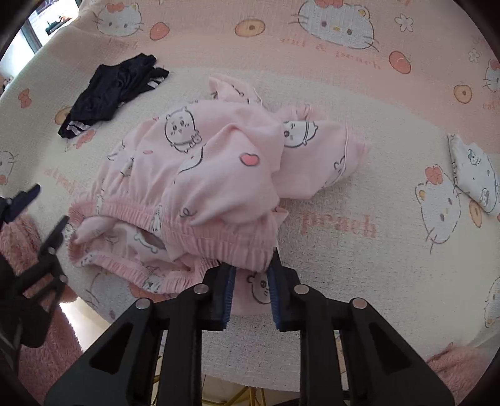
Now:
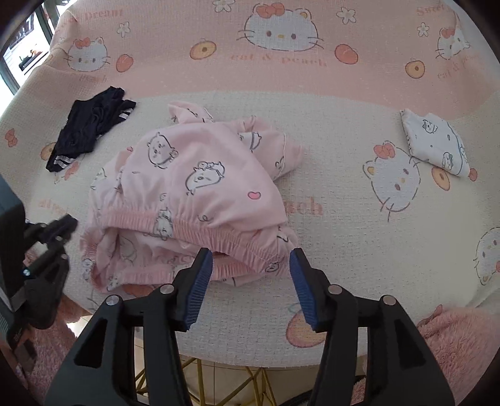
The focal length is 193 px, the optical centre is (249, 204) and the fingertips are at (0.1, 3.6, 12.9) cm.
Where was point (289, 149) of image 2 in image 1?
[352, 147]
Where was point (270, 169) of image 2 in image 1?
[326, 170]
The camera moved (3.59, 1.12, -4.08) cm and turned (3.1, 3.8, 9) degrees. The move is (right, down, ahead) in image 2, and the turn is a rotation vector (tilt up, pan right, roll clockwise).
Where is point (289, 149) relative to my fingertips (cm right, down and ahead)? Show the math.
In image 1: (352, 147)
Lens distortion: too large to triangulate
Depth by eye ≈ 21.2 cm
Right of the camera ≈ 4.7 cm
Down from the camera ≈ -6.4 cm
From the fingertips = (right, down, depth) - fingertips = (4.7, -6.4, 21.2) - (0.1, 3.6, 12.9) = (4.6, -10.0, 8.3) cm
Between the fingers? no
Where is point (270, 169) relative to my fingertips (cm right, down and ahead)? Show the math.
In image 1: (326, 170)
Lens distortion: too large to triangulate
Depth by eye ≈ 20.4 cm
Right of the camera ≈ 2.3 cm
Down from the camera ≈ -3.9 cm
From the fingertips = (right, down, depth) - fingertips = (2.3, -3.9, 20.4) - (0.1, 3.6, 12.9) = (2.2, -7.5, 7.5) cm
Between the fingers? no
